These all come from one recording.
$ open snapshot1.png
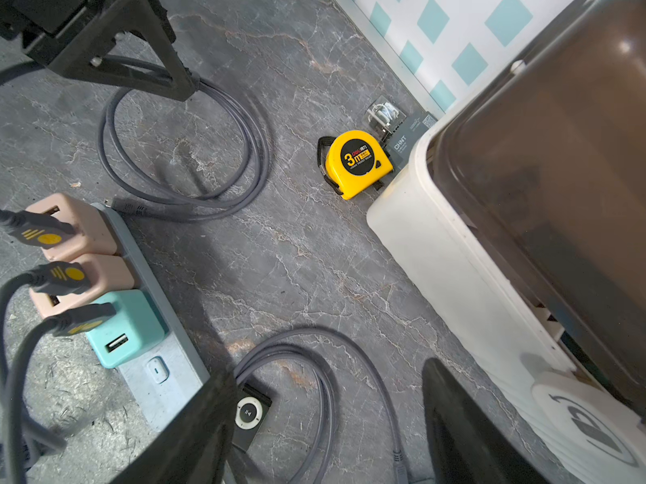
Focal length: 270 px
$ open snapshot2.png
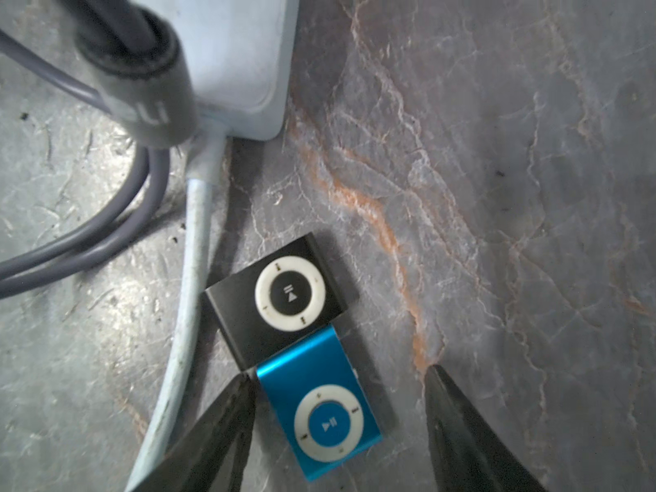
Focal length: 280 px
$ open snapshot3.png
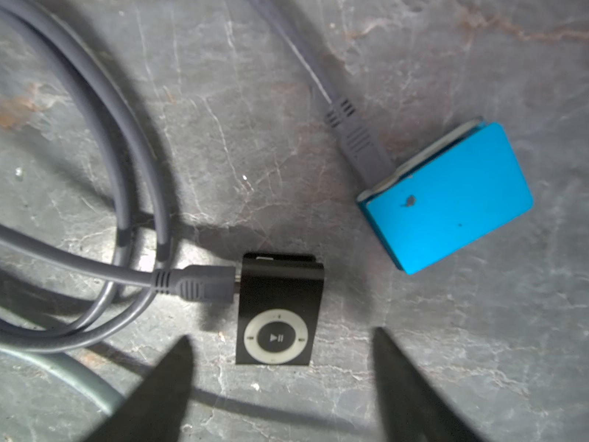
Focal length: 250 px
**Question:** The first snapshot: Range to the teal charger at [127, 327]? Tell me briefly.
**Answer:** Around 172 mm.

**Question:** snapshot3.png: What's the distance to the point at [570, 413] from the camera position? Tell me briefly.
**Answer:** 120 mm or so.

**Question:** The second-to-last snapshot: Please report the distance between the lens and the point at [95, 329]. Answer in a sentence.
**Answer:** It's about 101 mm away.

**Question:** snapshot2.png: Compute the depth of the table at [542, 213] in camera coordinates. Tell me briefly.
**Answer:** About 105 mm from the camera.

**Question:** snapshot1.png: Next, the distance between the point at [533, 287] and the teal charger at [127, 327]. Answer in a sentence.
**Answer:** My estimate is 232 mm.

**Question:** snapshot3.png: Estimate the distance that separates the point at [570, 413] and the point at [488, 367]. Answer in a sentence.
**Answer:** I get 47 mm.

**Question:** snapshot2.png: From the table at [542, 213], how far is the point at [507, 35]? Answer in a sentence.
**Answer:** I get 66 mm.

